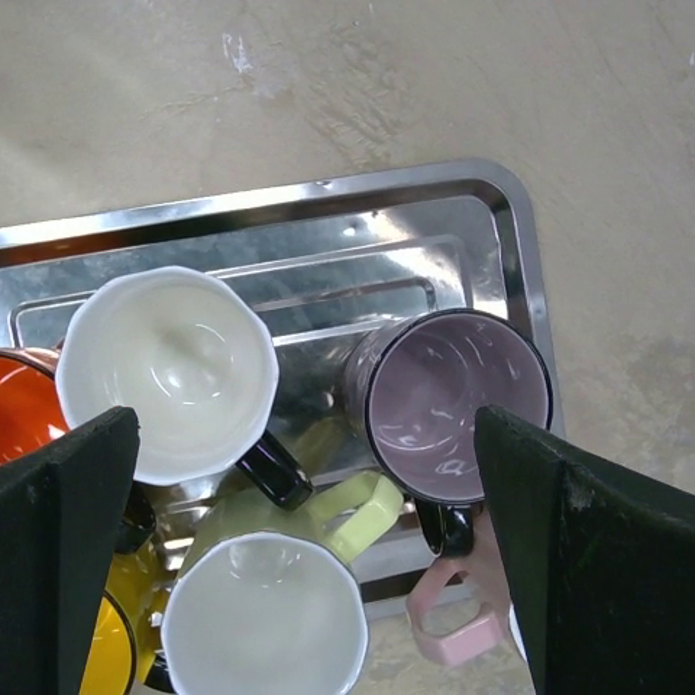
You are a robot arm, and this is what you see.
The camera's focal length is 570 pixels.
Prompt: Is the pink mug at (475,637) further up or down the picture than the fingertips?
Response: down

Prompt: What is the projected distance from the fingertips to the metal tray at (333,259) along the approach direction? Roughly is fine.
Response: 17 centimeters

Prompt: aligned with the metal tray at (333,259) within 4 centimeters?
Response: no

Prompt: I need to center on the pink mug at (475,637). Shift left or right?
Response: right

